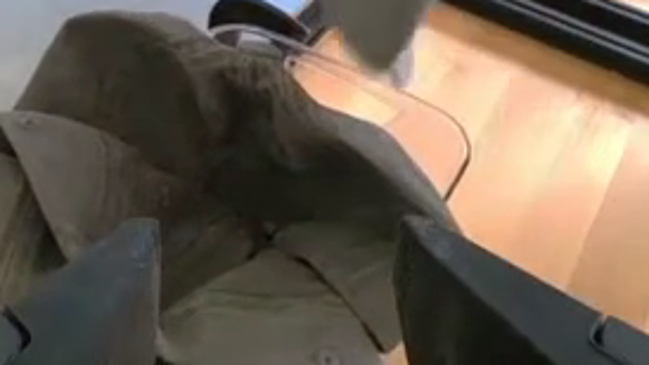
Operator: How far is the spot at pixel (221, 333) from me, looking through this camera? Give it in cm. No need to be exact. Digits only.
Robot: 25
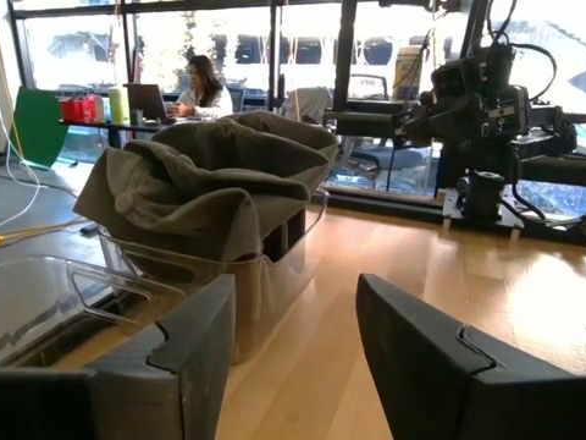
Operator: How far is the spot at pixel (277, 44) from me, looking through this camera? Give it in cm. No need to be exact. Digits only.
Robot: 351
